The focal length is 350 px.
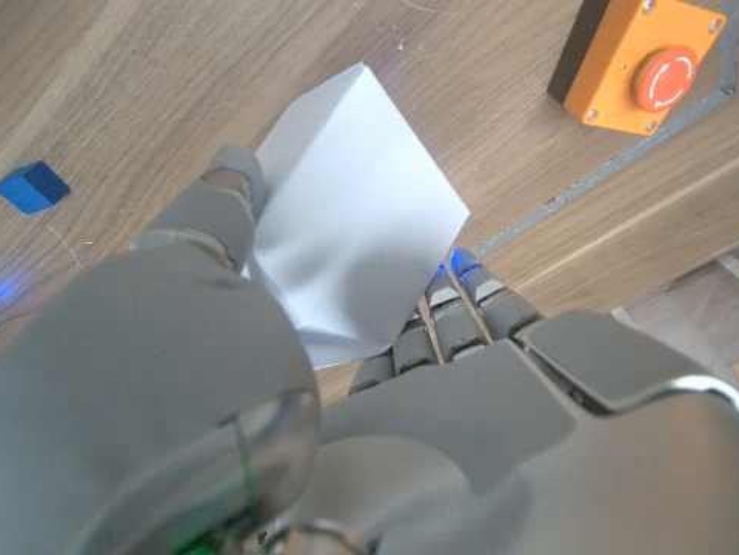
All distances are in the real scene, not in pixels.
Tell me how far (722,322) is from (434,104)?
46.6 centimetres

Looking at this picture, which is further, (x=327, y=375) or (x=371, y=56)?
(x=327, y=375)

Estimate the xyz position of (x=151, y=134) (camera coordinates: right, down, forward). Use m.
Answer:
(-0.174, -0.106, 0.302)

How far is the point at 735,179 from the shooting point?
1.204 ft

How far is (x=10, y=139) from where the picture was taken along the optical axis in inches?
11.77

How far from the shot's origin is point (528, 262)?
42.8 centimetres

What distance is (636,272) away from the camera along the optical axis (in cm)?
45.7

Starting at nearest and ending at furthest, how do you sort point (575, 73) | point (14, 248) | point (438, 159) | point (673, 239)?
point (575, 73)
point (438, 159)
point (14, 248)
point (673, 239)

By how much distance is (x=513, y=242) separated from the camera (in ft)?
1.33

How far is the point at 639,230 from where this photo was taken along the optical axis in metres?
0.41

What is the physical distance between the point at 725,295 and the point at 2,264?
0.84m

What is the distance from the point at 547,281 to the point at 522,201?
5.62 inches

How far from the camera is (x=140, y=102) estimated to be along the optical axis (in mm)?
287

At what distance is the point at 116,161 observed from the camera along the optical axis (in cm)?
31.5

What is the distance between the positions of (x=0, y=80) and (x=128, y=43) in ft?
0.31

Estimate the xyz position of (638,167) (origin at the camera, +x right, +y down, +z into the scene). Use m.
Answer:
(0.294, -0.111, 0.349)

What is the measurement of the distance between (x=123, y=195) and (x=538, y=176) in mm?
396

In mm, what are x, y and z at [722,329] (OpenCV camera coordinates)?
(464, 62, 404)

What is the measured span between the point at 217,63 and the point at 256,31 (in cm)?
3.7

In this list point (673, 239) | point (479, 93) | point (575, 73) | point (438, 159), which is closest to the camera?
point (575, 73)

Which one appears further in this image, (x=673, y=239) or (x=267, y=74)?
(x=673, y=239)

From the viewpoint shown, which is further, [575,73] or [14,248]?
[14,248]

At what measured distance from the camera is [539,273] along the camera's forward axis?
44.3 centimetres
